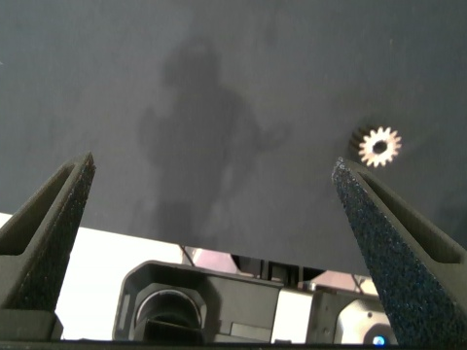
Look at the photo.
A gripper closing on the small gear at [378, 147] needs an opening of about 4.4 cm.
